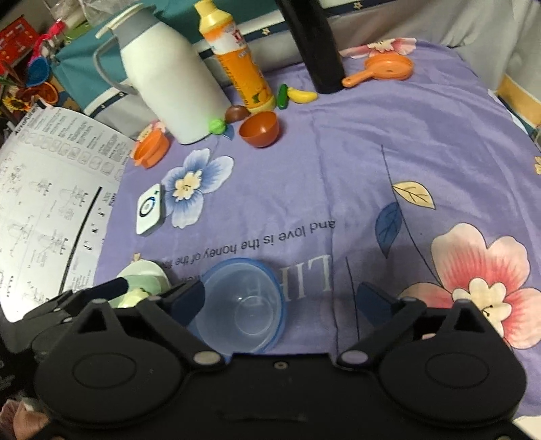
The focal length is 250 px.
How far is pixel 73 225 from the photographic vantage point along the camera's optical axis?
462 mm

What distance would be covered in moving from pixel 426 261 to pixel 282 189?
0.655 ft

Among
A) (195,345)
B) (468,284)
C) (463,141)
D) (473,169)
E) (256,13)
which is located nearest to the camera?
(195,345)

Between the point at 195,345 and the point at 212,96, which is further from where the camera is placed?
the point at 212,96

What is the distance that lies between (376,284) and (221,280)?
154 mm

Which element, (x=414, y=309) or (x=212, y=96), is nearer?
(x=414, y=309)

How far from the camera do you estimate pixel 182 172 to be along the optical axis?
445 millimetres

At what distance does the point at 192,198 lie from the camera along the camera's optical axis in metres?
0.393

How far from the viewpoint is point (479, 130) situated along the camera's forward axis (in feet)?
0.816

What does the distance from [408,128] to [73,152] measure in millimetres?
802

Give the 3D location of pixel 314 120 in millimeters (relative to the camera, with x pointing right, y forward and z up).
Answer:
(55, 374, 164)

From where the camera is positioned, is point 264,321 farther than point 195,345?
Yes

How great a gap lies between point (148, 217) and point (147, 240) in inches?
1.61

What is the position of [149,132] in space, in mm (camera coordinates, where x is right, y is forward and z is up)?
(-358, 596, 251)

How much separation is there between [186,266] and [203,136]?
280 mm

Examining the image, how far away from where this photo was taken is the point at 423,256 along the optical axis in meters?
0.214

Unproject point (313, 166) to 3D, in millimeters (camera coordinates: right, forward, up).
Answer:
(45, 328, 77)

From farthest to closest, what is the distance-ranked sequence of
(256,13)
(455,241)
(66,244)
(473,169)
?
1. (66,244)
2. (256,13)
3. (473,169)
4. (455,241)

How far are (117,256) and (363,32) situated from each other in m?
0.652

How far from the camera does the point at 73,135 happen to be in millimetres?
528

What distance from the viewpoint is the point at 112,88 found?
52.7 cm

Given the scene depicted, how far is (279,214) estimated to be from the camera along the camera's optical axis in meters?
0.311

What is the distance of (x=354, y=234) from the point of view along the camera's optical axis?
0.256 meters
